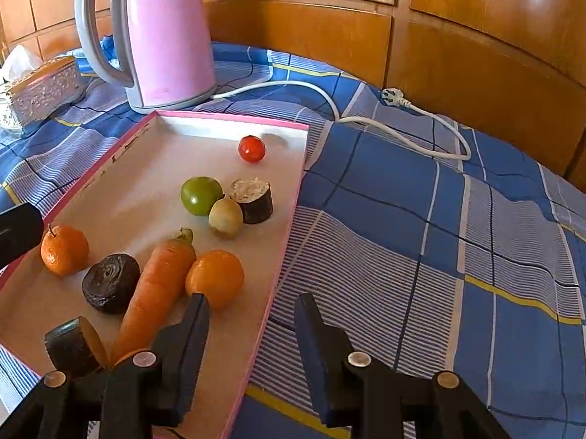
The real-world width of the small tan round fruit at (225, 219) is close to 2.6cm.
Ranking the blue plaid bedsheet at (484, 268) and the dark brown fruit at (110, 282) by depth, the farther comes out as the blue plaid bedsheet.
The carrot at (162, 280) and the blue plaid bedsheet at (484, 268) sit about 26.2cm from each other.
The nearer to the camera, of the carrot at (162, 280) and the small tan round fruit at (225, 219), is the carrot.
